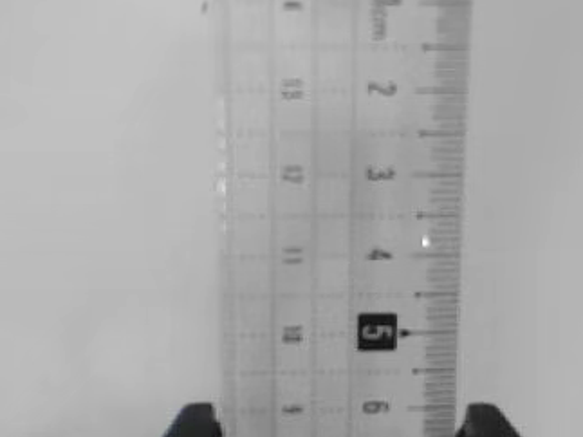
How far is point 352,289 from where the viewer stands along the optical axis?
0.114 meters

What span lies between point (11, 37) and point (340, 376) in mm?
118

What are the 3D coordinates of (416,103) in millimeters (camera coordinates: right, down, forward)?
(15, -14, 108)

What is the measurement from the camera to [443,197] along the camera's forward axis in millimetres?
111

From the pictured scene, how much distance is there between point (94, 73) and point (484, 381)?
11.0cm

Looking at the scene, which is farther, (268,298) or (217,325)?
(217,325)

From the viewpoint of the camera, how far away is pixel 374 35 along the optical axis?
0.348ft

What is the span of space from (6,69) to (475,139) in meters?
0.102

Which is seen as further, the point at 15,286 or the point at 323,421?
the point at 15,286

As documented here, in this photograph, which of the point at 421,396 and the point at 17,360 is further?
the point at 17,360

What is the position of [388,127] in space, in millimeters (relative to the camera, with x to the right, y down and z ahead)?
(12, -11, 109)

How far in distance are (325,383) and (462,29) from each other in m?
0.049

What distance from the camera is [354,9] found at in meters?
0.105

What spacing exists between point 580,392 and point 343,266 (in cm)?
10.7

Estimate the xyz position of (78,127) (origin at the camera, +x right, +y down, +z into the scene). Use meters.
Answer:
(-0.046, -0.020, 0.196)

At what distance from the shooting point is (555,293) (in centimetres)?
19.5

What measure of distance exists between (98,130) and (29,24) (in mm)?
26

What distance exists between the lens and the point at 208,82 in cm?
19.3

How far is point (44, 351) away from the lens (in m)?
0.203

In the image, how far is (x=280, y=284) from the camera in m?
0.114

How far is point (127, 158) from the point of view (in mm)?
197
